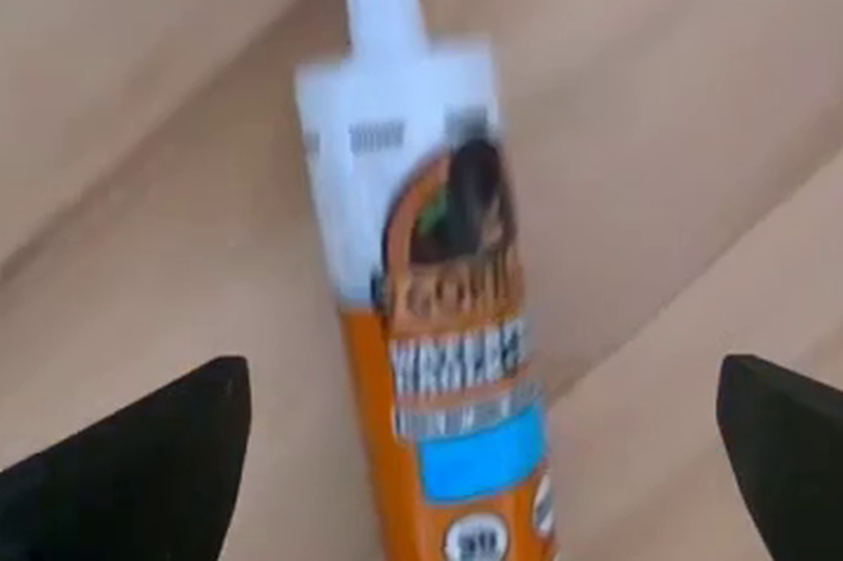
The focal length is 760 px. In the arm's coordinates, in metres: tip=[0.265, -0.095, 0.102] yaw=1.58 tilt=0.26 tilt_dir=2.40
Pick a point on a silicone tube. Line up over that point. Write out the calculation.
Silicone tube: pixel (412, 195)
Spot straight below the gripper: (415, 303)
Offset right in the picture ≈ -0.001 m
Offset up in the picture ≈ 0.024 m
Picture right, in the arm's axes = (cos(yaw), sin(yaw)) = (cos(1.58), sin(1.58)) = (-0.009, 1.000)
Picture up, in the arm's axes = (-sin(yaw), cos(yaw)) = (-1.000, -0.009)
Move = offset right * picture right + offset up * picture up = -0.001 * (-0.009, 1.000) + 0.024 * (-1.000, -0.009) = (-0.024, -0.001) m
Target = tip + move = (0.265, -0.095) + (-0.024, -0.001) = (0.241, -0.096) m
Length of the move = sqrt((-0.024)^2 + (-0.001)^2) = 0.024 m
Lined up already (within 0.02 m)? 0.024 >= 0.02, so no
